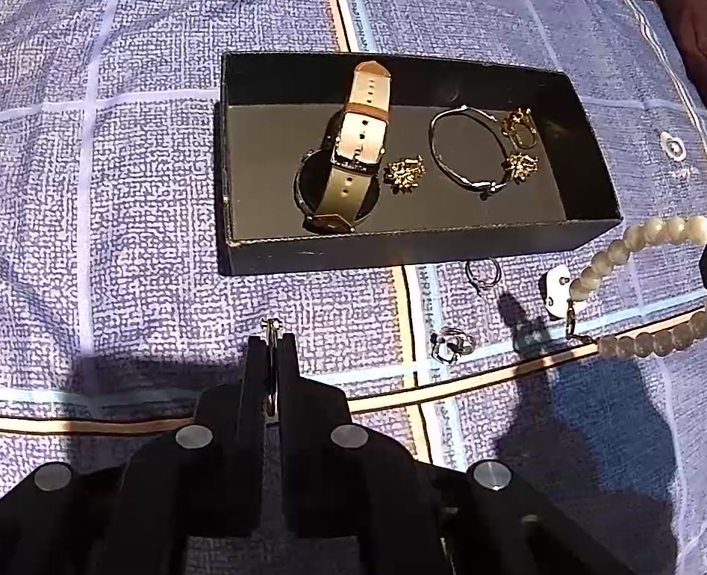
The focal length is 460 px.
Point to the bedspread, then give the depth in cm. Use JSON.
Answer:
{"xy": [50, 144], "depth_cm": 18.4}

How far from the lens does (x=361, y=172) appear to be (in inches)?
6.83

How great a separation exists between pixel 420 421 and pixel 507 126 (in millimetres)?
176

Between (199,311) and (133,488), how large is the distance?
13.0cm

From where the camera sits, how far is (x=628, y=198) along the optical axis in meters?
0.27

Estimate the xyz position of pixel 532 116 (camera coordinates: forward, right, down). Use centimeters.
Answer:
(26.5, 11.9, -10.5)

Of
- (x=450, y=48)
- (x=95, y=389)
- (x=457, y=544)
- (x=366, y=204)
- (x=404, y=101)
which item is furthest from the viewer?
(x=450, y=48)

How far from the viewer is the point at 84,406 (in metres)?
0.16

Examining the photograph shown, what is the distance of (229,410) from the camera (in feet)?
0.30

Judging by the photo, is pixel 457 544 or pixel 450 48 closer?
pixel 457 544

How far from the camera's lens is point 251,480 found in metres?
0.07

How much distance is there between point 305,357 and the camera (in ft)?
0.65

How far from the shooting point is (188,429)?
8.2 cm

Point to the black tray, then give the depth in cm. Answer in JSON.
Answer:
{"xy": [423, 241], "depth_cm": 19.2}

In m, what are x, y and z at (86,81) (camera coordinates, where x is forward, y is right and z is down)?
(0.199, -0.143, -0.111)

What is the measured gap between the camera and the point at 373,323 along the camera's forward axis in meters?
0.21

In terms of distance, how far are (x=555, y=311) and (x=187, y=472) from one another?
0.700 ft

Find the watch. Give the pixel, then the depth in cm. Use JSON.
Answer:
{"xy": [352, 151], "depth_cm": 16.9}

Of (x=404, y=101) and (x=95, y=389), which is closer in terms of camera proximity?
(x=95, y=389)

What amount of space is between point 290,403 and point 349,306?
0.12 metres

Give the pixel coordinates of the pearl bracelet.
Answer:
[647, 282]
